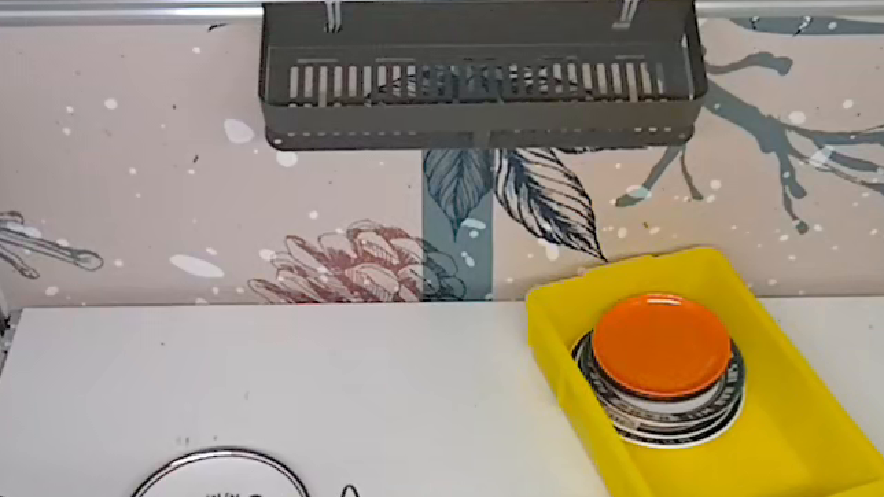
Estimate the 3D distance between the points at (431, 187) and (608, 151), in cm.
20.8
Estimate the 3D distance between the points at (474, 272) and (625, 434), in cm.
30.1
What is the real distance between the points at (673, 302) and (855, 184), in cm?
25.9
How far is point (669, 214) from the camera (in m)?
1.201
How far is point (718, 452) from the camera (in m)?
1.092
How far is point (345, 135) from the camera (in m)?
0.949
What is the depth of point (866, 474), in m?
0.980
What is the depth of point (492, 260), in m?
1.252
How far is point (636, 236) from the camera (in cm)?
122.8
